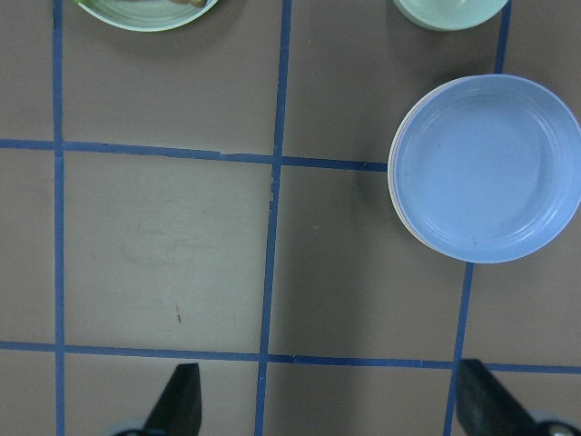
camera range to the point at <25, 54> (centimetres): 45
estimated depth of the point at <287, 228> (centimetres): 49
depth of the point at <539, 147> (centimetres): 48
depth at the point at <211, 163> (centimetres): 47
